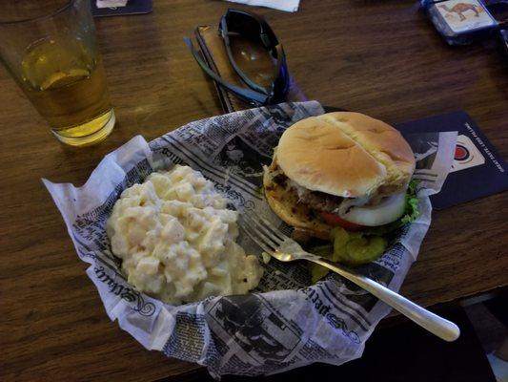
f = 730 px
the sandwich width (real) - 4.5 inches
max dimension of the sesame-free bun at column 345, row 156 - 4.1 inches
the newspaper print liner est. width - 9.6 inches
nearer of the newspaper print liner and the sunglasses - the newspaper print liner
the sandwich camera range - 21.4 inches
true distance the sandwich at column 341, row 177 to the newspaper print liner at column 283, row 287 - 3.7 inches
